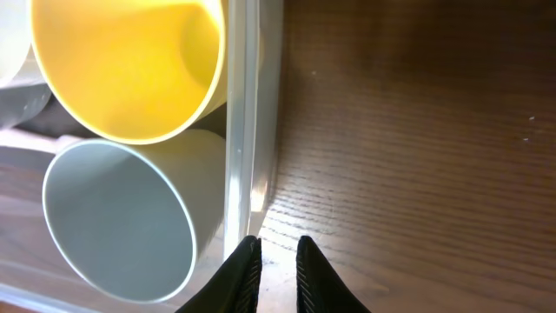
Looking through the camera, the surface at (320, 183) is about 18.7 centimeters away.
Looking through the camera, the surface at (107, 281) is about 13.7 centimeters away.
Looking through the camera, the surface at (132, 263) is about 14.5 centimeters away.
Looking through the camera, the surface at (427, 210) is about 17.5 centimeters away.
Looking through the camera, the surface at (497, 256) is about 17.2 centimeters away.
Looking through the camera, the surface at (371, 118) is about 16.8 centimeters away.
